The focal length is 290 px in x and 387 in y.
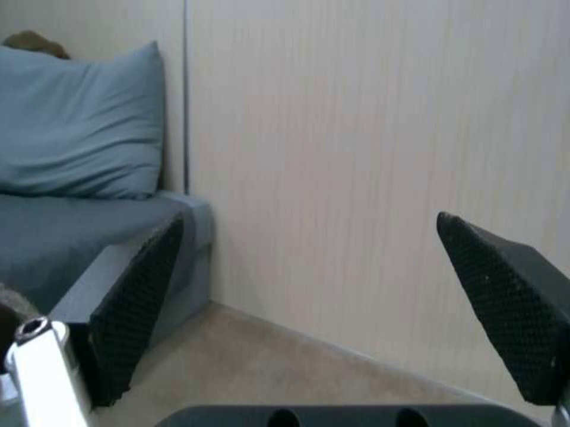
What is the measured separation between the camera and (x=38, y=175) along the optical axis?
31.92 inches

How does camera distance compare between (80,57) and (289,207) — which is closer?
(289,207)

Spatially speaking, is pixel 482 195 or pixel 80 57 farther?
pixel 80 57

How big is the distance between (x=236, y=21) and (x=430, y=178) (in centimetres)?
62.4

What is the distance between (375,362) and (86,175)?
0.930 m

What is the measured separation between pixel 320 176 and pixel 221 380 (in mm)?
484

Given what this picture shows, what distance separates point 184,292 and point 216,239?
0.182 meters

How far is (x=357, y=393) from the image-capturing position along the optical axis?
737 millimetres

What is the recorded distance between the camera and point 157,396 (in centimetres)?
68.9

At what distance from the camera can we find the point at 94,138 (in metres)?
0.864

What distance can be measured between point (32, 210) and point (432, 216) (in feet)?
3.275

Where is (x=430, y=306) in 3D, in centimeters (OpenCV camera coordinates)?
(37.1, 17.7, 74.7)

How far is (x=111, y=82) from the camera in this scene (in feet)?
3.080

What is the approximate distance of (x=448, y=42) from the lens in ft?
2.066

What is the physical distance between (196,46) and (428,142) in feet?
2.350

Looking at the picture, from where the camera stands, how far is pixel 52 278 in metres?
0.526

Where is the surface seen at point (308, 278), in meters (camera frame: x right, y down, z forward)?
(0.068, 0.144, 0.888)

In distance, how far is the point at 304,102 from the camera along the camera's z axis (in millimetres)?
796

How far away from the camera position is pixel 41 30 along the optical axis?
122.3 centimetres

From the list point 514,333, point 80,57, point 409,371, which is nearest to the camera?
point 514,333

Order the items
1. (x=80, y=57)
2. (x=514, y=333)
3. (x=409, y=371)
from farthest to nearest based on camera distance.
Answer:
1. (x=80, y=57)
2. (x=409, y=371)
3. (x=514, y=333)

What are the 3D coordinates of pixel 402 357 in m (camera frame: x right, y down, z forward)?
(0.323, 0.295, 0.804)
